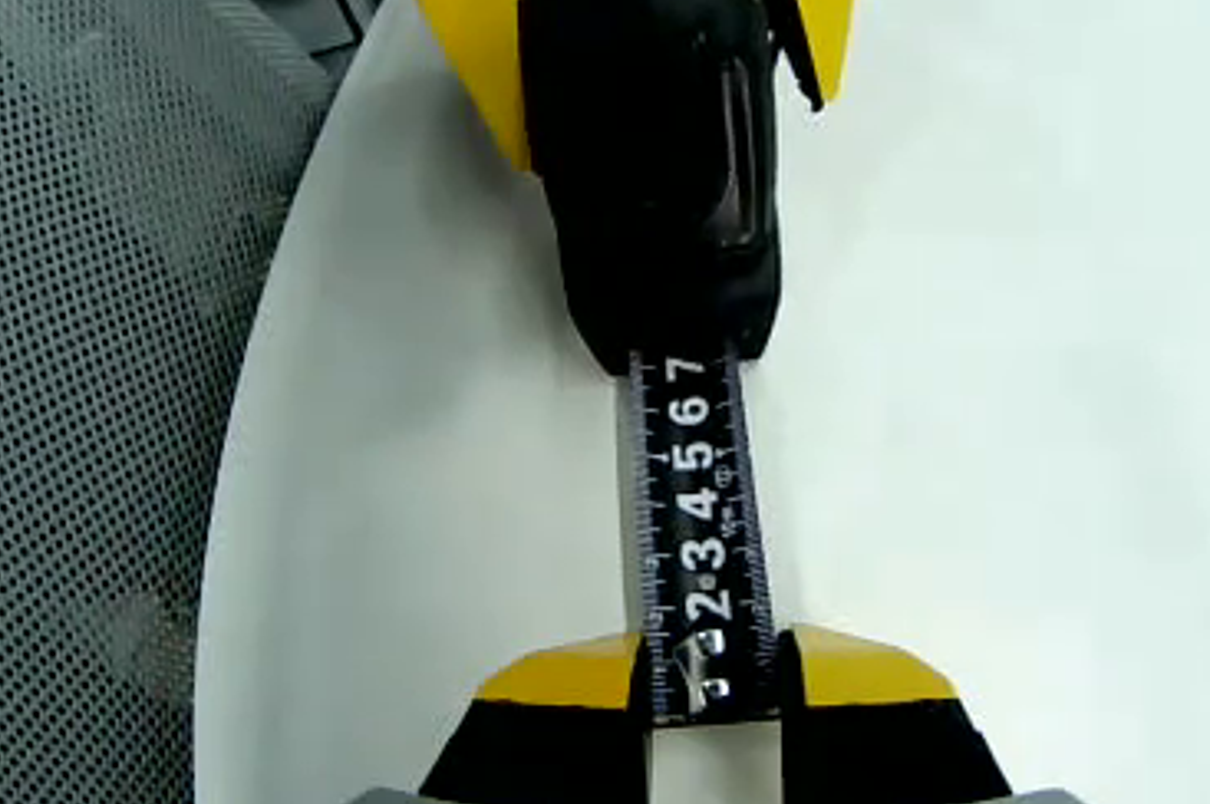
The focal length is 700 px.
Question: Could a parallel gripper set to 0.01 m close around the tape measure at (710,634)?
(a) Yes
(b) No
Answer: (b) No

